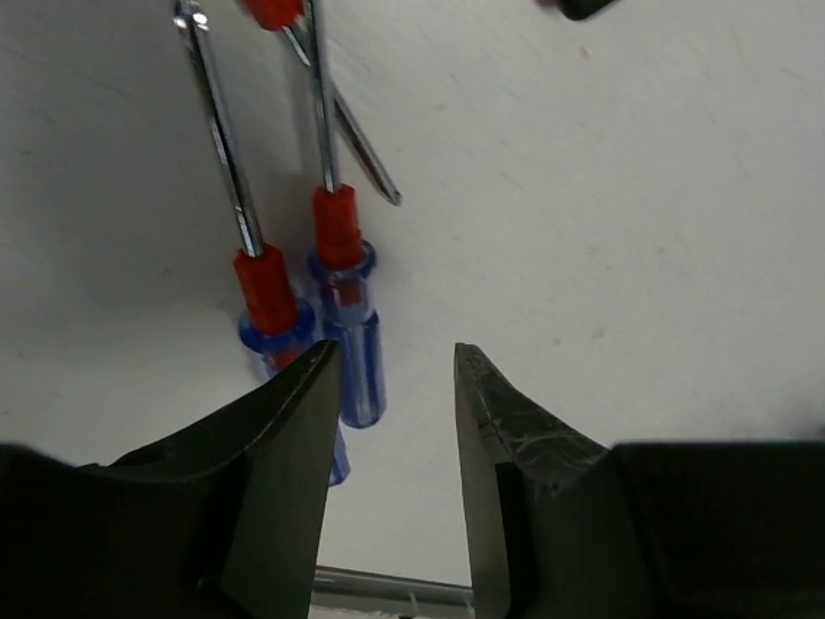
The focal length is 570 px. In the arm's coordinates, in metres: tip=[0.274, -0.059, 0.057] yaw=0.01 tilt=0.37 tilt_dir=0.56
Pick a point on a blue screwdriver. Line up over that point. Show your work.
Blue screwdriver: at (342, 262)
Where the gripper would land: (366, 285)
Offset right in the picture ~ -0.006 m
Offset up in the picture ~ 0.010 m
Picture right, in the arm's axes = (cos(yaw), sin(yaw)) = (cos(0.01), sin(0.01)) = (1.000, 0.010)
Picture up, in the arm's axes = (-sin(yaw), cos(yaw)) = (-0.010, 1.000)
Move = offset right * picture right + offset up * picture up = -0.006 * (1.000, 0.010) + 0.010 * (-0.010, 1.000) = (-0.006, 0.010) m
New position = tip + move = (0.274, -0.059) + (-0.006, 0.010) = (0.268, -0.049) m
Distance to move = sqrt((-0.006)**2 + 0.010**2) = 0.012 m
Already lined up (within 0.02 m)? 0.012 < 0.02, so yes
